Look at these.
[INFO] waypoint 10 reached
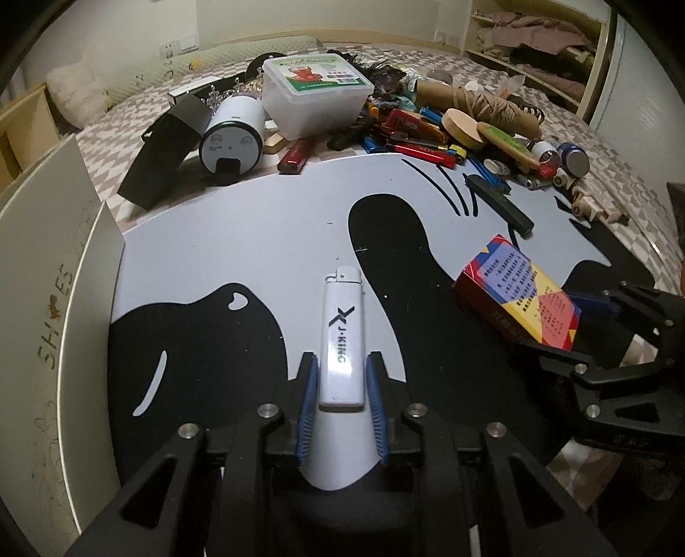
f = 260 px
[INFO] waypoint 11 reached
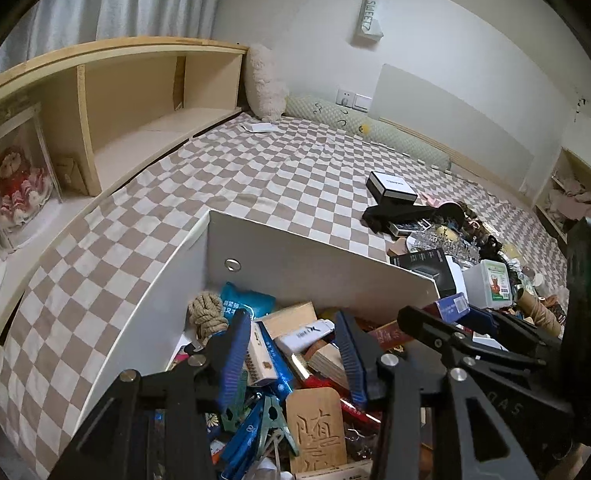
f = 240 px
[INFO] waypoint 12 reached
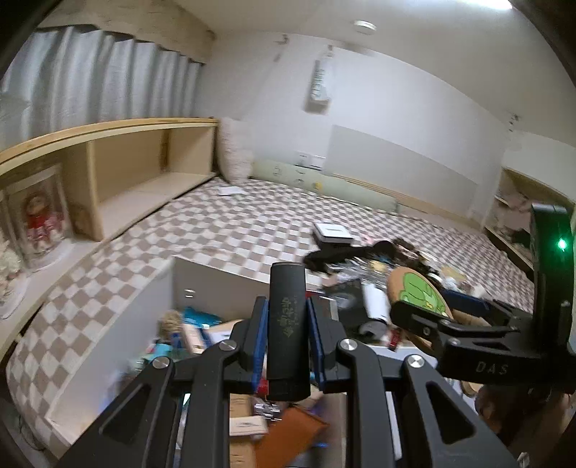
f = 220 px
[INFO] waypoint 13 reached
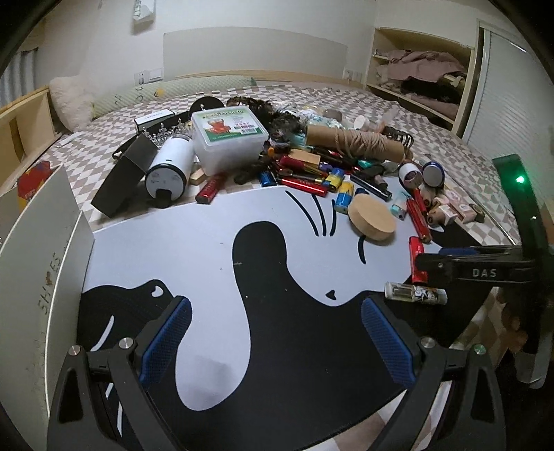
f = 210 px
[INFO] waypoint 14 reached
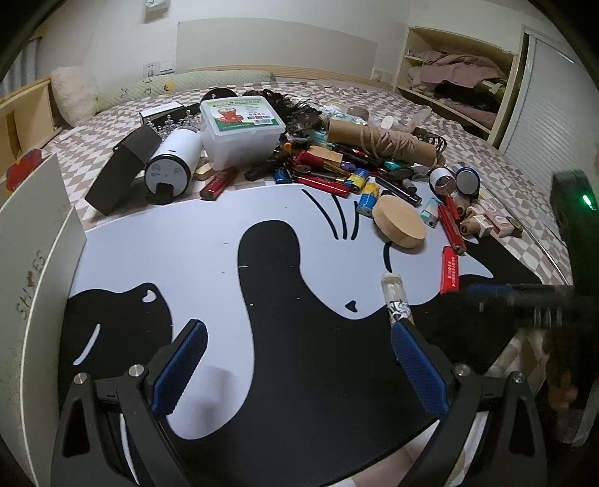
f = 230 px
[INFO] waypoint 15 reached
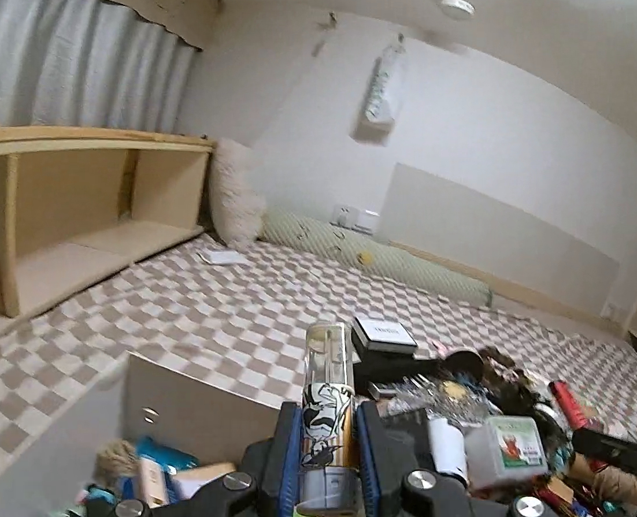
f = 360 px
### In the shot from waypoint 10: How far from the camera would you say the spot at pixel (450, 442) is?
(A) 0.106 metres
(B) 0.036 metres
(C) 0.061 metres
C

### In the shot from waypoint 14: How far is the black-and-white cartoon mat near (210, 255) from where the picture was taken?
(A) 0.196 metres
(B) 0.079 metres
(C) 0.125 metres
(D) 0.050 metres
A

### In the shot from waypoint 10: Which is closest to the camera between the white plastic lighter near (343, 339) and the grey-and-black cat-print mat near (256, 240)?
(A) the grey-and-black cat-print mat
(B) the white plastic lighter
B

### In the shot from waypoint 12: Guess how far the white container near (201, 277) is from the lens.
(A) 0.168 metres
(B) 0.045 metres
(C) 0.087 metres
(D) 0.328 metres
D

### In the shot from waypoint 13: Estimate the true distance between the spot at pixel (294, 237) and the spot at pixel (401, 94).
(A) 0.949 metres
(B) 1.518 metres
B

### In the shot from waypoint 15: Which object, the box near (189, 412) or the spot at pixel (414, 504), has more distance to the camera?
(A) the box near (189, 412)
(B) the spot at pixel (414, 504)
A

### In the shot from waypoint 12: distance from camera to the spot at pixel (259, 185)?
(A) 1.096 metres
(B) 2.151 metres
A

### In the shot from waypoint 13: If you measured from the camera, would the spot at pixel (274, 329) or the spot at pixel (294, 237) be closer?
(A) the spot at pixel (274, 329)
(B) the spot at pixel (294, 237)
A

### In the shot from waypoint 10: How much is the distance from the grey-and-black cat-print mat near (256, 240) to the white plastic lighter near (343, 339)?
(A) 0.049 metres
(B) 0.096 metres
B

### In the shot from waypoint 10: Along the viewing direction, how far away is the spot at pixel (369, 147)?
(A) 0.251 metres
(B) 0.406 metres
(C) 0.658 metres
A

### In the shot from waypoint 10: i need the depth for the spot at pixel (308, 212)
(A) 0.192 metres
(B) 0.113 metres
A

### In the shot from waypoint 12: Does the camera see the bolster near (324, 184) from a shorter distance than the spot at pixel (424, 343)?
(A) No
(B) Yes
A

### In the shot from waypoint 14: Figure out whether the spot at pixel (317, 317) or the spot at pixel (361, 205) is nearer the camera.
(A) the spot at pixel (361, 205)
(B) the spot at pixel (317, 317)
B

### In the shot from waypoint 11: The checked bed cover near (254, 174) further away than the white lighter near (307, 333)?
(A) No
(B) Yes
B

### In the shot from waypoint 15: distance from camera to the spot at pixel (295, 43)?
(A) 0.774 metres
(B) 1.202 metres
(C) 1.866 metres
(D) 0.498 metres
B

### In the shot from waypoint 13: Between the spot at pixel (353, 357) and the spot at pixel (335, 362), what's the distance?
0.016 metres

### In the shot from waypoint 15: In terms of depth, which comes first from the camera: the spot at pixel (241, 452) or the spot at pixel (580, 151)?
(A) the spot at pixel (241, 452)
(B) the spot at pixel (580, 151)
A

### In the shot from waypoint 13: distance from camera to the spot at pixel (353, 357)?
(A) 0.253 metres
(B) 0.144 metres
B

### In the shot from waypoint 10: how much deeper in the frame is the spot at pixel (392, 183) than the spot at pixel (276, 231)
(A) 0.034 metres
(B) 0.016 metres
A

